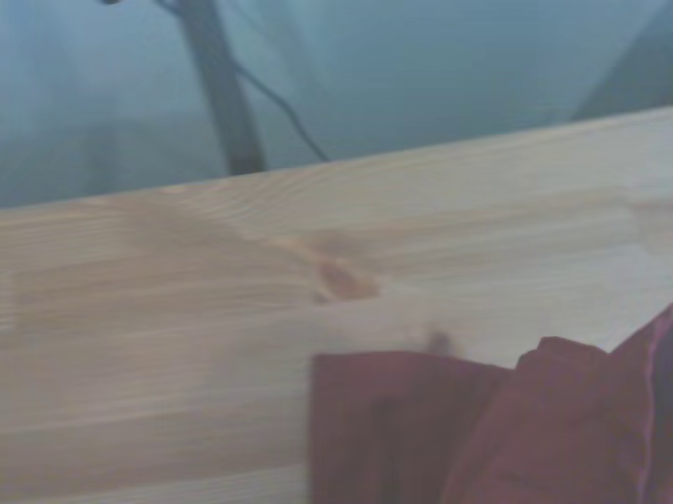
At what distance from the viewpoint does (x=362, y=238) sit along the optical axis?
1.207 ft

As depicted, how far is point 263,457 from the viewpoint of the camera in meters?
0.32

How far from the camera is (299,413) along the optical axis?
332 millimetres

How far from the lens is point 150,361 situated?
0.34m

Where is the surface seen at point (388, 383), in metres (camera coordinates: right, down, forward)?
(0.028, 0.067, 0.334)

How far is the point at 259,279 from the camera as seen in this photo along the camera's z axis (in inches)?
14.17

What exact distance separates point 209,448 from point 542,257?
8.09 inches

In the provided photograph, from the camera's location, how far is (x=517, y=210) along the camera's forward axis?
14.68 inches

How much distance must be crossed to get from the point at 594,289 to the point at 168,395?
0.771 feet

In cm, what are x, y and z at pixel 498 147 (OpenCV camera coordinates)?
(9.8, -6.5, 38.8)

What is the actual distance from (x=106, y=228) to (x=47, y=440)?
4.68 inches

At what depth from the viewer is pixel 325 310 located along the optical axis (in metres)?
0.35

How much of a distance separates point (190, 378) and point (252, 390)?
1.31 inches

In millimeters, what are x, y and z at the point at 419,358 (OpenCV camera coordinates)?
(44, 55, 340)

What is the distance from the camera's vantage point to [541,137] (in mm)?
390

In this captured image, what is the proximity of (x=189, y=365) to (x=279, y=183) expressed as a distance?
11.7cm

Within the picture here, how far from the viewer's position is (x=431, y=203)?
1.232 feet

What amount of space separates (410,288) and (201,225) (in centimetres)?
12.5
